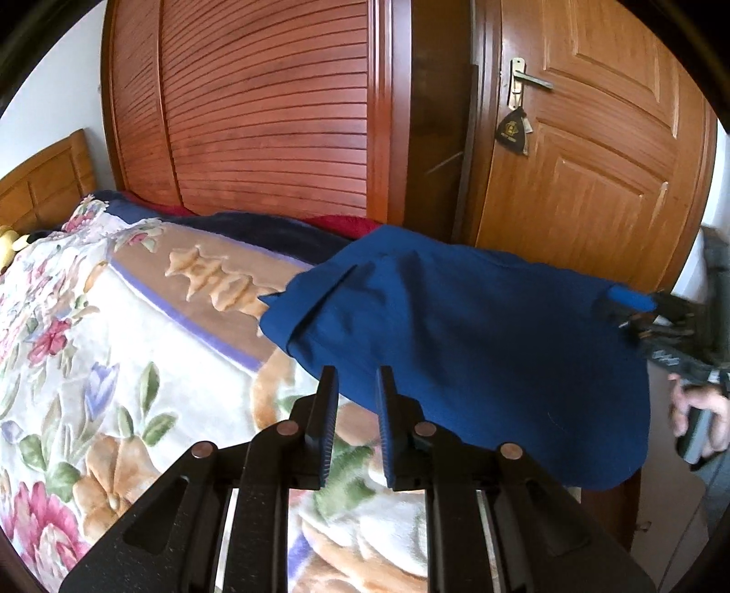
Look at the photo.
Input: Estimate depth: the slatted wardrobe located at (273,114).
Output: about 38.5 cm
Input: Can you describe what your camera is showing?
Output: A dark blue piece of fabric lies at the edge of a bed with a floral cover, with a slatted wooden wardrobe and a wooden door behind it and black gripper jaws in front.
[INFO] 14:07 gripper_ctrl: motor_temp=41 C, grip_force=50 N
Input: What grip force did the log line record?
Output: 50 N
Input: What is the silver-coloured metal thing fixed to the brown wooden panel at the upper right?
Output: A door handle
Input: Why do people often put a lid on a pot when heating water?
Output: A lid traps heat, so the water boils sooner.
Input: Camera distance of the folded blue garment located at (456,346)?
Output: about 19.2 cm
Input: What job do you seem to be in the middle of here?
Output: Folding clothes on a bed
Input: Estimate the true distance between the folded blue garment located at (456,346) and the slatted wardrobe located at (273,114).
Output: about 46.0 cm
